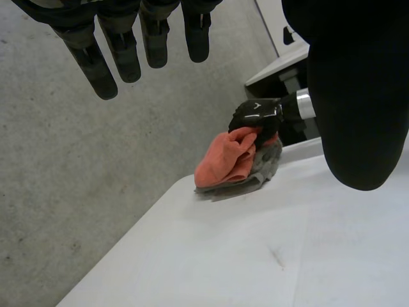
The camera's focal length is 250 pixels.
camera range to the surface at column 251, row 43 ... 203.8 centimetres
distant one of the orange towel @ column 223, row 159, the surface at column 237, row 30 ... The surface at column 237, row 30
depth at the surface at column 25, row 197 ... 57.3 centimetres
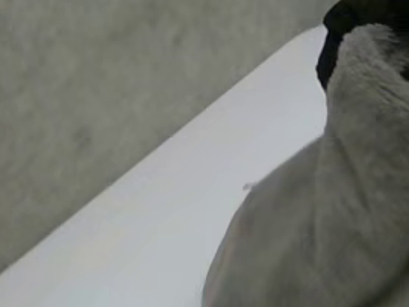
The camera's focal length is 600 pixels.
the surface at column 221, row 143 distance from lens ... 70.3 centimetres
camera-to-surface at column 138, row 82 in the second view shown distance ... 79.9 centimetres
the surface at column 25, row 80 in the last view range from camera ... 70.3 centimetres
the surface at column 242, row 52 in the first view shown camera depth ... 182.7 centimetres
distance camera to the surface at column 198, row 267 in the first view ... 43.0 centimetres
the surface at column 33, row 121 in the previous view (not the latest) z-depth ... 62.6 centimetres
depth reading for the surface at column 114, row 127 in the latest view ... 77.7 centimetres
